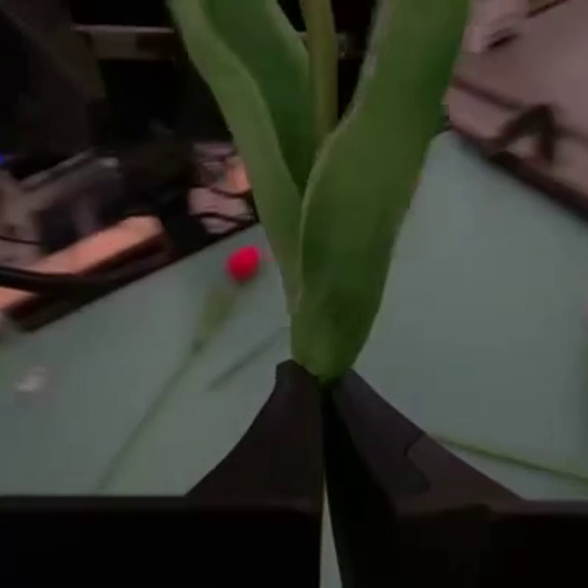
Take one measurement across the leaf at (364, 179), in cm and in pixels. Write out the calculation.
True span: about 1.6 cm
Opposite edges: (318, 163), (410, 195)
Apparent span = sqrt((410 - 318)^2 + (195 - 163)^2) = 97 px
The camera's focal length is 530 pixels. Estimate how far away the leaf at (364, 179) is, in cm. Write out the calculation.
Depth = focal length * true span / apparent span = 530 * 1.6 / 97 = 8.7 cm
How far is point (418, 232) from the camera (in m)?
0.58
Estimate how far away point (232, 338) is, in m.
0.55
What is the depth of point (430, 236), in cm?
56.6
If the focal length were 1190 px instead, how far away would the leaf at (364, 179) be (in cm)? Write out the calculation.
Depth = focal length * true span / apparent span = 1190 * 1.6 / 97 = 19.6 cm
